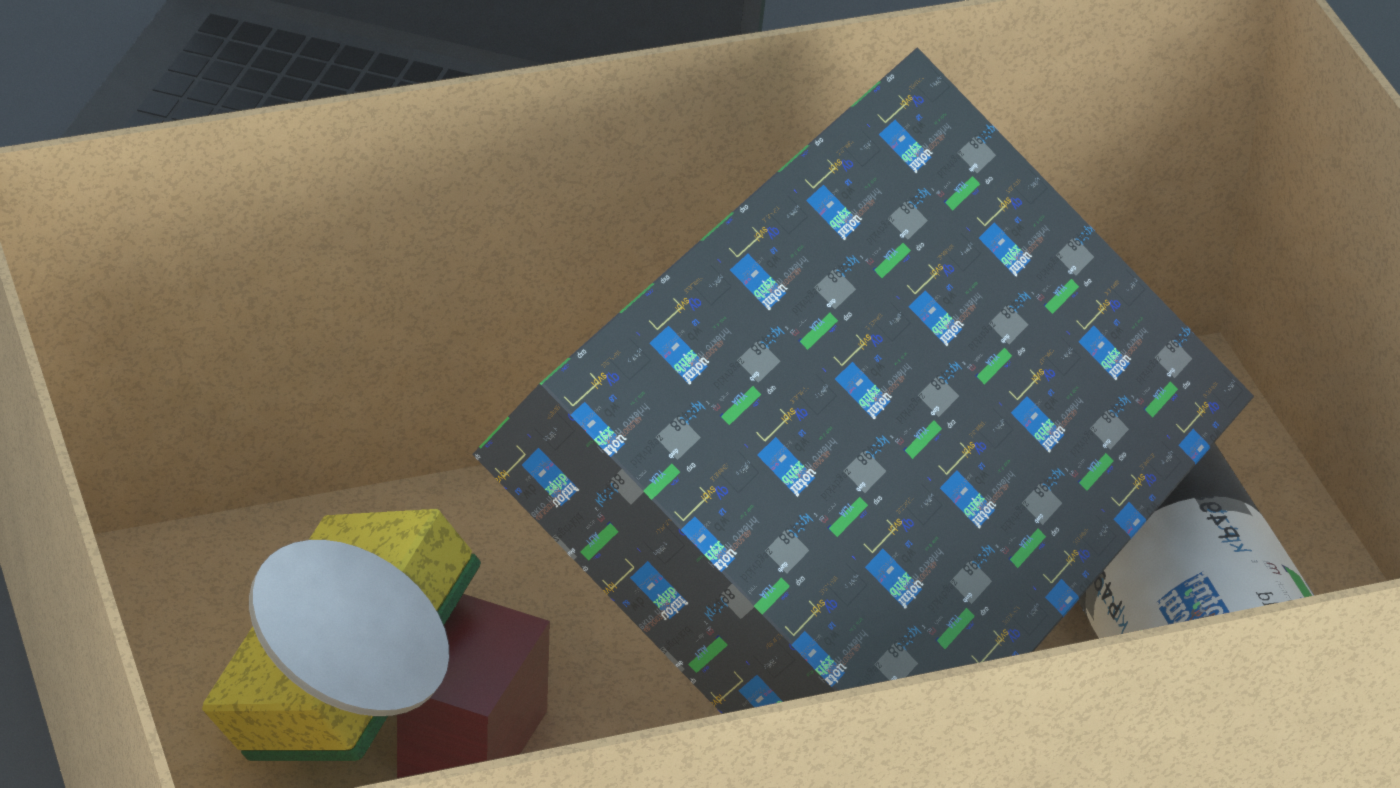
Q: the camera and the block @ <480, 691> less than 290 centimetres apart?
A: yes
Q: How long would a straight line from the spot at <583, 442> to the box @ <869, 415> be?
A: Roughly 13 centimetres.
Q: Can you measure the spot at <1302, 650> to the spot at <23, 623>?
A: 57 centimetres
Q: The box @ <869, 415> is less than 330 centimetres from camera, true?
A: yes
Q: Can you tell how far the coaster @ <348, 628> is from the camera?
A: Roughly 161 centimetres.
